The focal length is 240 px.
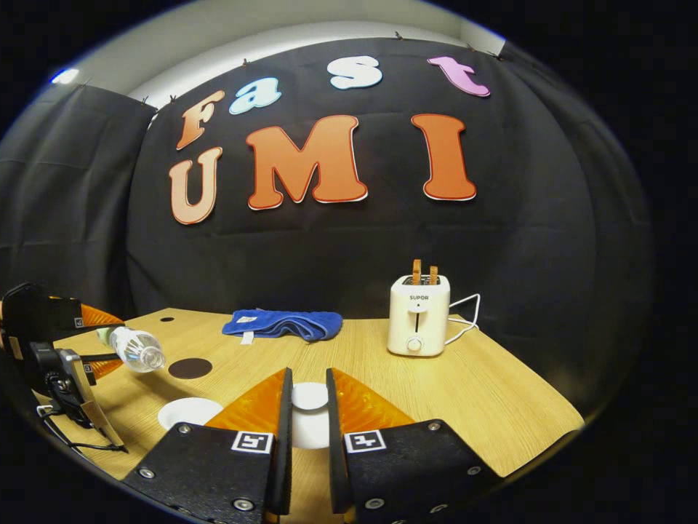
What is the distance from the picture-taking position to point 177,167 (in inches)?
25.98

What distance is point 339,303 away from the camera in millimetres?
647

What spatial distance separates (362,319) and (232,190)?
60.4 centimetres

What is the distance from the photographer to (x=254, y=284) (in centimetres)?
67.9

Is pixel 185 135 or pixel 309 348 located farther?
pixel 185 135

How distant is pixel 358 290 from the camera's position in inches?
24.77

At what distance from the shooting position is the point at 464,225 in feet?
1.703

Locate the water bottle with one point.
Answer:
[133,348]

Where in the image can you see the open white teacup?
[190, 413]

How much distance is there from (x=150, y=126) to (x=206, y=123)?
577 millimetres

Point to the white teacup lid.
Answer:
(310,396)

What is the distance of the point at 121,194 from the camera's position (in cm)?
64.4

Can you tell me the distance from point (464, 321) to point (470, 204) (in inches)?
12.93

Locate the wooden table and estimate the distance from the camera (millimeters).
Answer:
(478, 393), 248 millimeters

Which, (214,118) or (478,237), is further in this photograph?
(214,118)

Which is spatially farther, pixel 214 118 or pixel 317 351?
pixel 214 118

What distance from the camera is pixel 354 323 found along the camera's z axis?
0.637 m

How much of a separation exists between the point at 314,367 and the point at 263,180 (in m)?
0.581

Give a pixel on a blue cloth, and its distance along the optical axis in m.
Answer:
(282, 324), 0.554 m

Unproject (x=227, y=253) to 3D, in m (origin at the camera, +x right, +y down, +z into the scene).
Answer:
(-0.388, -0.033, 0.671)

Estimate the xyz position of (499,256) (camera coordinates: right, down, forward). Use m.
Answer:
(0.392, -0.018, 0.506)

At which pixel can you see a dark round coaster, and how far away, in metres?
(190,367), 0.334 metres

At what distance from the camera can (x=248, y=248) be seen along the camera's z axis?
660 millimetres
